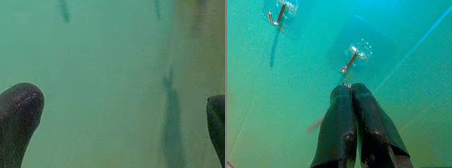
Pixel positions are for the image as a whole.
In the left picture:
The z-distance from the camera to the surface at (x=181, y=21) is 30.9 cm.
Relative to the camera, the surface at (x=206, y=12) sits at a depth of 33.8 cm.
The surface at (x=3, y=153) appears at a camera distance of 7.1 cm.
When the surface at (x=198, y=32) and the surface at (x=72, y=29) are compared by distance to the camera, the closer is the surface at (x=72, y=29).
The depth of the surface at (x=196, y=29) is 33.5 cm.
The z-distance from the camera to the surface at (x=5, y=153) is 7.3 cm.
